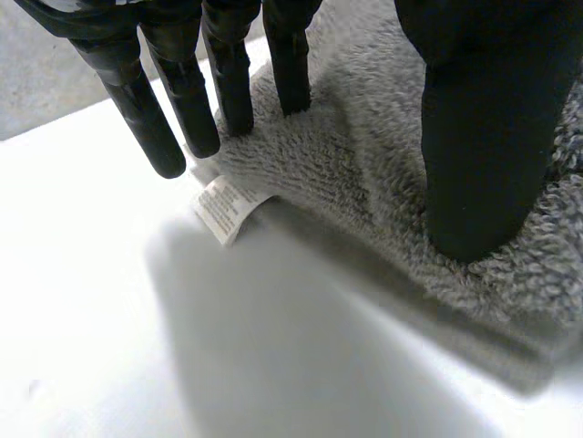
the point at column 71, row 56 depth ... 51.0 centimetres
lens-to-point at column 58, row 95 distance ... 52.0 centimetres
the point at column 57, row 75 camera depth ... 51.0 centimetres
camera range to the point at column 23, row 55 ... 48.3 centimetres
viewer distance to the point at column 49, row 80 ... 50.8 centimetres
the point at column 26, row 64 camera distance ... 48.8 centimetres
